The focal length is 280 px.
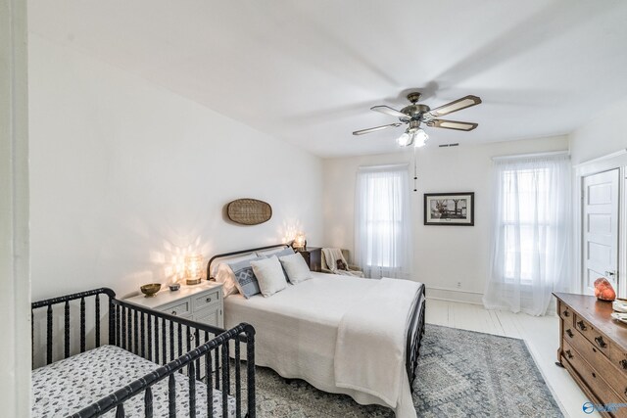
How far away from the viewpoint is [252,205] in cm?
374

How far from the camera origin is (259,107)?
302cm

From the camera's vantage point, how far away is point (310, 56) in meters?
2.06

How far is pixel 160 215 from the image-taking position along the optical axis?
2637 millimetres

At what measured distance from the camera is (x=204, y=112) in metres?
3.08

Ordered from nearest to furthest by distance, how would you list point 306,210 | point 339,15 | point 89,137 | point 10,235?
1. point 10,235
2. point 339,15
3. point 89,137
4. point 306,210

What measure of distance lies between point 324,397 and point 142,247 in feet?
6.72

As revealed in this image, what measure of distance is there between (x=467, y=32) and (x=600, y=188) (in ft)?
9.56

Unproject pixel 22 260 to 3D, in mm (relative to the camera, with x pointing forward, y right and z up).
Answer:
(449, -469, -83)

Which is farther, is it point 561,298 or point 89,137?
point 561,298

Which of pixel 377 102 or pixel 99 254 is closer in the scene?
pixel 99 254

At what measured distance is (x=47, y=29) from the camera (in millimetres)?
1818

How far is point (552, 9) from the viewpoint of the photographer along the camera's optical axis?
158cm

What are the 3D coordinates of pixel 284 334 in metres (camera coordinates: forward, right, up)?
(2.56, -0.27, -1.15)

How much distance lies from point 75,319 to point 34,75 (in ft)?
5.59

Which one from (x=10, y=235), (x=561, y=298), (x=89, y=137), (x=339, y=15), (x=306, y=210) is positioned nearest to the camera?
(x=10, y=235)

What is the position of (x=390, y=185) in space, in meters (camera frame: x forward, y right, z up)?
(5.12, 1.41, 0.43)

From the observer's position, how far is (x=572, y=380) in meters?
2.57

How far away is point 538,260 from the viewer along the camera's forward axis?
4.14 metres

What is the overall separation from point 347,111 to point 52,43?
97.1 inches

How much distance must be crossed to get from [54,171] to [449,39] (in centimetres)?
284

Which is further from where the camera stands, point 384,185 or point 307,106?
point 384,185

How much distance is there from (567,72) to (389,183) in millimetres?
2999
